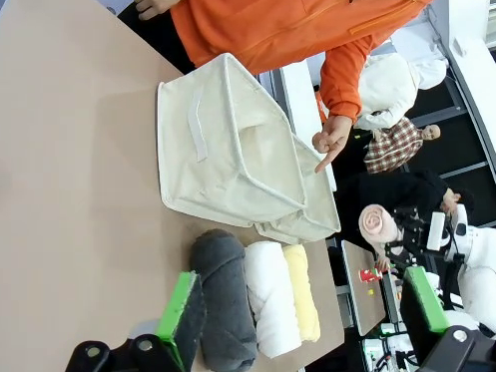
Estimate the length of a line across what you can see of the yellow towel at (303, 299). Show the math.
Actual size: about 21.1 cm
Endpoints: (293, 245), (312, 340)
Size in pixels = sqrt((312 - 293)^2 + (340 - 245)^2) = 97 px
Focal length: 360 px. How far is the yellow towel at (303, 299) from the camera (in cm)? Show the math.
Distance = focal length * actual size / size in pixels = 360 * 21.1 / 97 = 78.3 cm
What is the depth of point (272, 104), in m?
0.708
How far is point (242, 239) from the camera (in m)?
0.699
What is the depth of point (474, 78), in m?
4.239
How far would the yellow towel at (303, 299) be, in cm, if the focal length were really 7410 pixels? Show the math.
Distance = focal length * actual size / size in pixels = 7410 * 21.1 / 97 = 1611.9 cm
